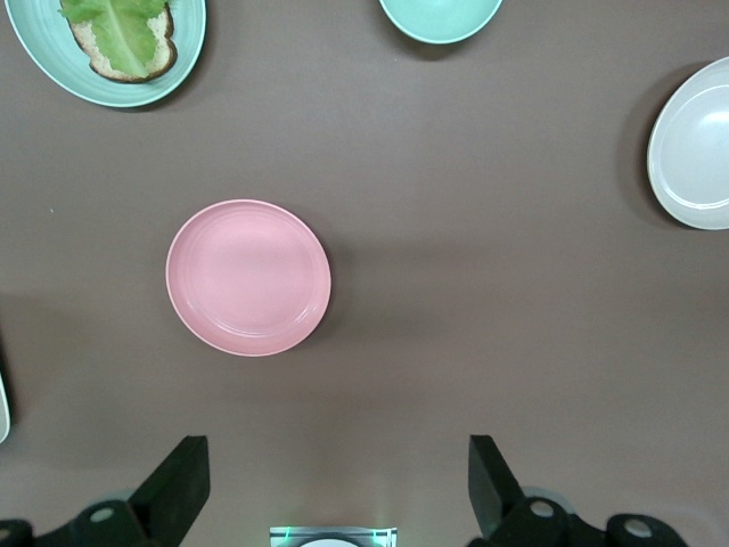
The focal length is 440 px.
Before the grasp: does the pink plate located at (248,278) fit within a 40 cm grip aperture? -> yes
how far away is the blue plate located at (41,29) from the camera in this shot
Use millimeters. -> 460 mm from the camera.
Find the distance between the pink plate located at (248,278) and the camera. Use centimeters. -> Depth: 55.4 cm.
